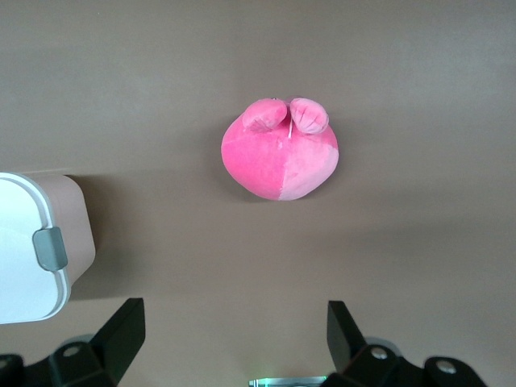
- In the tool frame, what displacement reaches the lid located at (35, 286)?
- Left by 12.5 inches, down by 4.3 inches, forward by 11.1 inches
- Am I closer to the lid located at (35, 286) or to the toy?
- The toy
